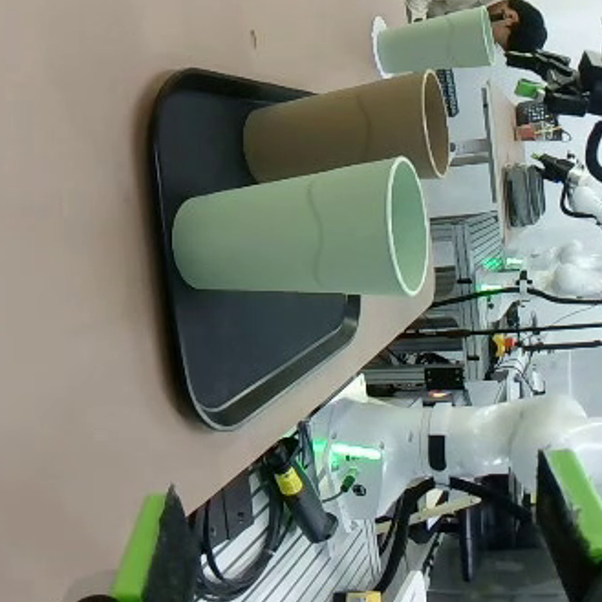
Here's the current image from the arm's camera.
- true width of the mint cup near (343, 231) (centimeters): 7
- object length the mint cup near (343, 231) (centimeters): 17
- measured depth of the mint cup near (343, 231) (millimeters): 384
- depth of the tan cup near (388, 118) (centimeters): 48
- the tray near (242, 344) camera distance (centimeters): 51
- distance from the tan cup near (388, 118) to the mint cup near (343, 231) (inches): 5
